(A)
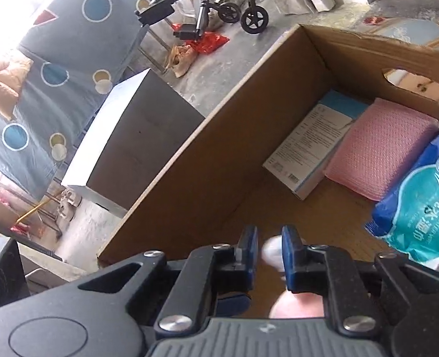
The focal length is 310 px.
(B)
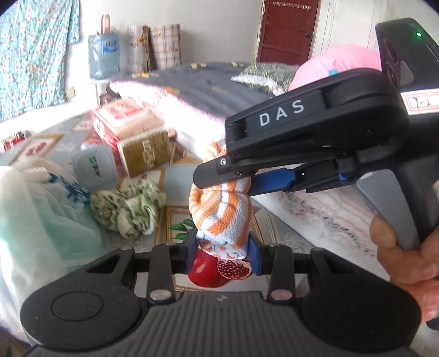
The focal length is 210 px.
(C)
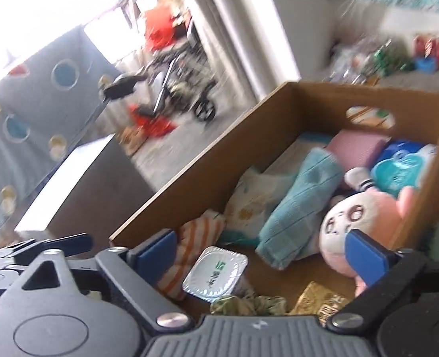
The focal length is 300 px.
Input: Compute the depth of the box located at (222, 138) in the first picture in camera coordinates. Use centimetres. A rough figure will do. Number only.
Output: 40
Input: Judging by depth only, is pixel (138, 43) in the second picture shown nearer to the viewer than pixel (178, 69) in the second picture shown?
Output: No.
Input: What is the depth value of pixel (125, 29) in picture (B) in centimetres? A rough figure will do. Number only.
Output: 117
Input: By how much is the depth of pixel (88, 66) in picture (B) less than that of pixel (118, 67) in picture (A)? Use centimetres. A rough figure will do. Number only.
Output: 114
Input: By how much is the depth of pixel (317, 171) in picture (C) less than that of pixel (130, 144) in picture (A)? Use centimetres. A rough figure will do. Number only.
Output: 94
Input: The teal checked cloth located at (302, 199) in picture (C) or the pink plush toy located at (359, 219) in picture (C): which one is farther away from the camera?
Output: teal checked cloth
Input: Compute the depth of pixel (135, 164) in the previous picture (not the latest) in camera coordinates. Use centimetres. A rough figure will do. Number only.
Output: 27
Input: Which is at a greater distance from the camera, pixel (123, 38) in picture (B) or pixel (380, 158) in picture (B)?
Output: pixel (123, 38) in picture (B)
